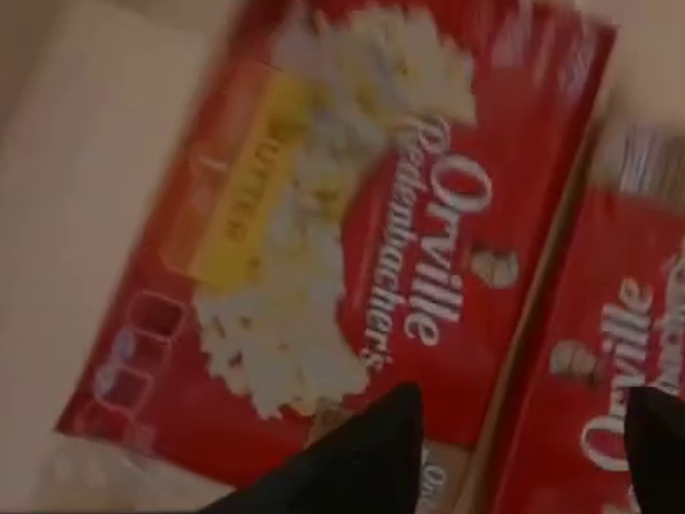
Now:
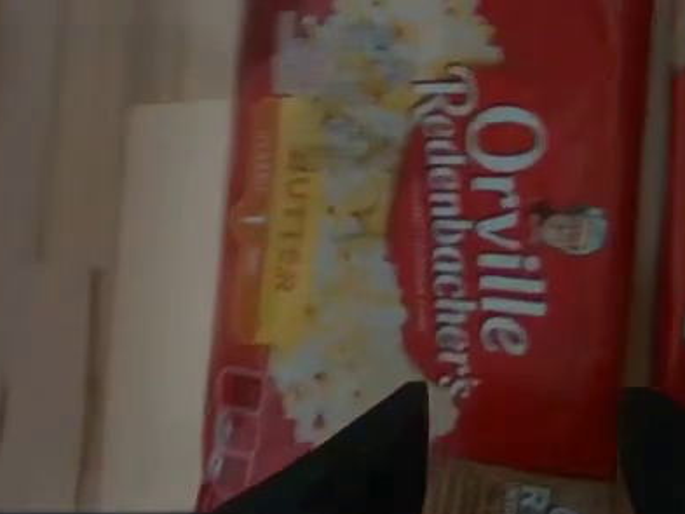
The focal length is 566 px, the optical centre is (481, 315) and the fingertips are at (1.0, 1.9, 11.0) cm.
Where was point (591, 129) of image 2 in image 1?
[523, 202]
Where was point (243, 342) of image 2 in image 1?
[171, 271]
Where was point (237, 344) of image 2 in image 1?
[164, 271]
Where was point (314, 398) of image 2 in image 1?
[237, 339]
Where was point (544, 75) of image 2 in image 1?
[502, 150]
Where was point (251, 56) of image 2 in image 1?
[257, 20]
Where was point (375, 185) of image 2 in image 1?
[344, 178]
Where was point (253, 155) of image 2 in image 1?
[231, 107]
